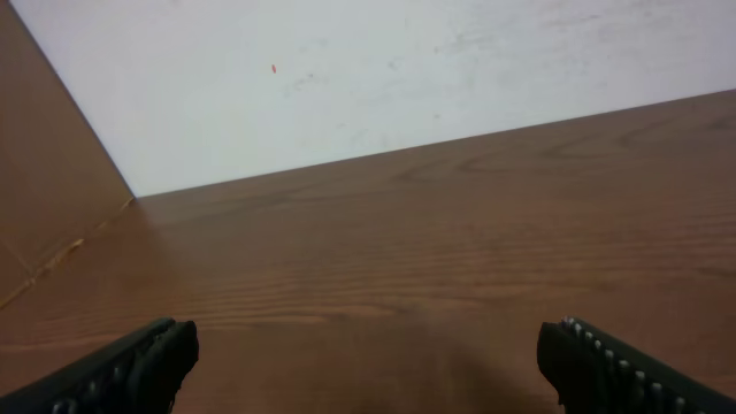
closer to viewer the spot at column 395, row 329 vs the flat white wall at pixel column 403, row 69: the spot at column 395, row 329
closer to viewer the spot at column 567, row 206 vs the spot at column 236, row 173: the spot at column 567, row 206
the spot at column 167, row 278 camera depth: 46.0 centimeters
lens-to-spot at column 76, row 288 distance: 49.4 centimeters
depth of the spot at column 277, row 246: 46.1 centimeters
